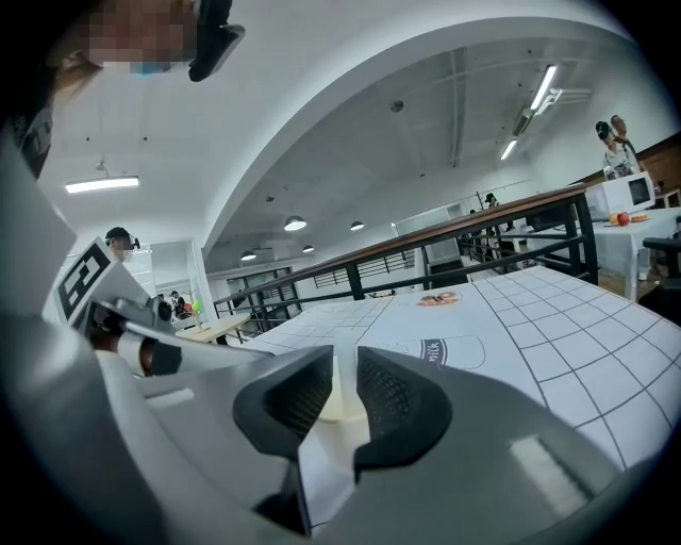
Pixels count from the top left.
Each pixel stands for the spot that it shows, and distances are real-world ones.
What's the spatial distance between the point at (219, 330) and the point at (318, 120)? Straight line: 162.7 centimeters.
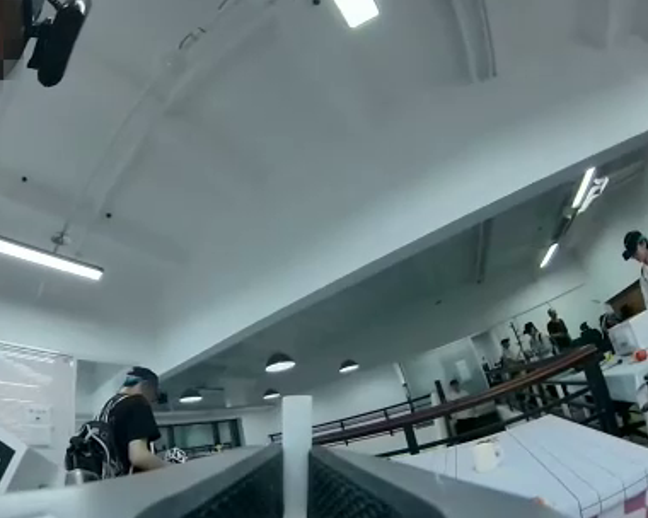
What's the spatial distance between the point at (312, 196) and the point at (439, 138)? Straight line: 97.8 centimeters.
